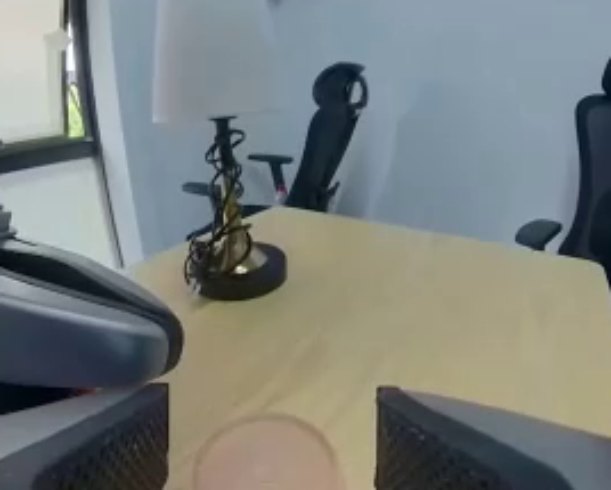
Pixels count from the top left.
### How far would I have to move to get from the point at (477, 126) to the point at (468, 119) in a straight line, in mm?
48 mm.

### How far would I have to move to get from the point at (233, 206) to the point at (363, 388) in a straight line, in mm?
253 mm.

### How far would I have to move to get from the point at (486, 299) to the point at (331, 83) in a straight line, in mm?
939 mm.

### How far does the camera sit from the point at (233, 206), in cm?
41.0 cm.

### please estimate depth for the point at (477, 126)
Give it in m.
1.342 m.

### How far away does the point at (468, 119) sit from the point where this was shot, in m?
1.355 m.

